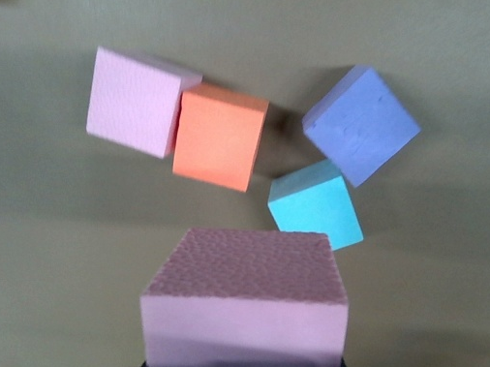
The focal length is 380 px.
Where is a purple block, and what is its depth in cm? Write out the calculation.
Position in the image: (359, 124)
Edges: (325, 155), (393, 93)
Apparent size = √((393 - 325)² + (155 - 93)²) = 92 px
True size ≈ 6.2 cm
Depth = focal length · true size / apparent size = 380 · 6.2 / 92 = 25.6 cm
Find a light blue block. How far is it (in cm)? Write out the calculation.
Position in the image: (310, 200)
Edges: (277, 224), (350, 198)
Apparent size = √((350 - 277)² + (224 - 198)²) = 77 px
True size ≈ 6.1 cm
Depth = focal length · true size / apparent size = 380 · 6.1 / 77 = 30.1 cm
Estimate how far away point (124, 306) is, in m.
0.421
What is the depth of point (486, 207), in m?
0.346
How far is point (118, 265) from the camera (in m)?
0.399
